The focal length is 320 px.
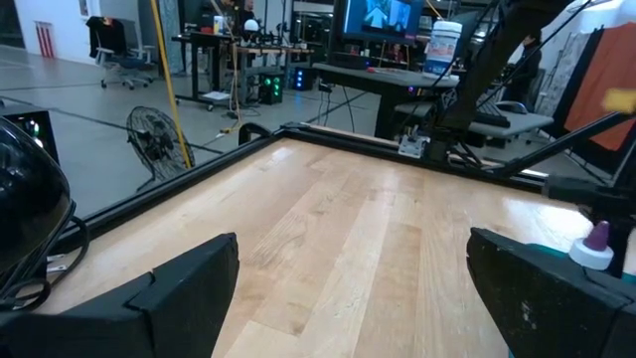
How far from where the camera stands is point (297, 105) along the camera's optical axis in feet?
14.258

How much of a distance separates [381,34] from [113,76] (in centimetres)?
498.2

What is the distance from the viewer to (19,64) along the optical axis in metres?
4.954

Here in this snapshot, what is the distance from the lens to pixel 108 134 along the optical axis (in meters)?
3.036

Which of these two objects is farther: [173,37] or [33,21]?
[33,21]

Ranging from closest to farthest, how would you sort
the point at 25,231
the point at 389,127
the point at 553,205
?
the point at 25,231
the point at 553,205
the point at 389,127

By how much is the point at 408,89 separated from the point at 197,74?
11.673 feet

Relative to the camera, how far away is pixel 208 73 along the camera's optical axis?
4195 millimetres

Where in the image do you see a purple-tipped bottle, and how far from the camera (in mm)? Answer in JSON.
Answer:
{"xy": [596, 244], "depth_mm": 281}

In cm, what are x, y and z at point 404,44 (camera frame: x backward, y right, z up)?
(-132.3, 34.8, 57.0)

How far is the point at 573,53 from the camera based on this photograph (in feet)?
14.497

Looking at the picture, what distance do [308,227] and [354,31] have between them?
1.039m

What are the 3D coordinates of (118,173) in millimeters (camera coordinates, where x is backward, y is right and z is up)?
(-2355, -1489, 64)

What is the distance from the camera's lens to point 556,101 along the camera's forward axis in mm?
4642

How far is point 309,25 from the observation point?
4441 mm

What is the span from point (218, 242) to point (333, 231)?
1.134ft

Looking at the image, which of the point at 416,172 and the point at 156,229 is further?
the point at 416,172

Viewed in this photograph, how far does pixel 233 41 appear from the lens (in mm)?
3682
